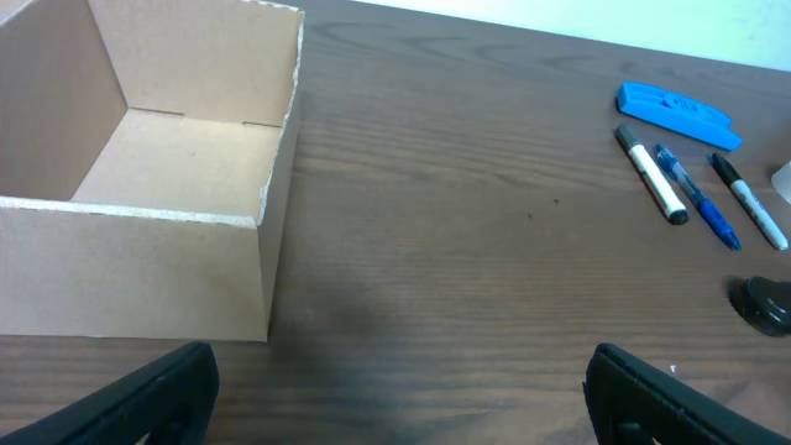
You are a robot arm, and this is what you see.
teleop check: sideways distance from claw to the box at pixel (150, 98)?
0.190 meters to the left
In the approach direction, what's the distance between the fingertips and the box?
About 0.244 meters
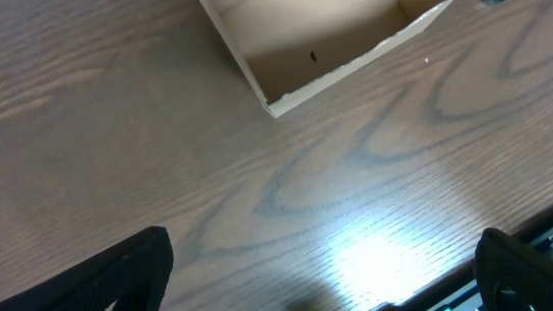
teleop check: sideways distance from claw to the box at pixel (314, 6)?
0.006 meters to the left
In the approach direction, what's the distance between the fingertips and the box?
About 0.320 meters
